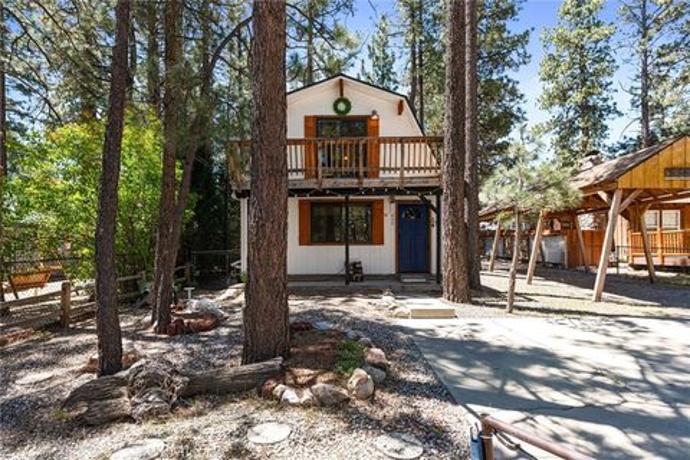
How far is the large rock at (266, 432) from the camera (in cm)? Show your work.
Opposite edges: (247, 433), (290, 433)
Actual size: about 33.1 cm
Size in the image = 290 - 247 = 43 px
Focal length: about 410 px
Depth = focal length * actual size / size in the image = 410 * 33.1 / 43 = 315.6 cm
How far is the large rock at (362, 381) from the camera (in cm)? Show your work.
Opposite edges: (359, 368), (359, 399)
Actual size: about 28.6 cm
Size in the image = 399 - 368 = 31 px
Depth = focal length * actual size / size in the image = 410 * 28.6 / 31 = 378.3 cm
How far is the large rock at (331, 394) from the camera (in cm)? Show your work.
Opposite edges: (311, 393), (348, 396)
Actual size: about 32.6 cm
Size in the image = sqrt((348 - 311)^2 + (396 - 393)^2) = 37 px
Depth = focal length * actual size / size in the image = 410 * 32.6 / 37 = 361.2 cm
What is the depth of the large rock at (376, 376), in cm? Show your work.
Opposite edges: (367, 365), (381, 384)
Actual size: about 23.8 cm
Size in the image = sqrt((381 - 367)^2 + (384 - 365)^2) = 24 px
Depth = focal length * actual size / size in the image = 410 * 23.8 / 24 = 406.6 cm
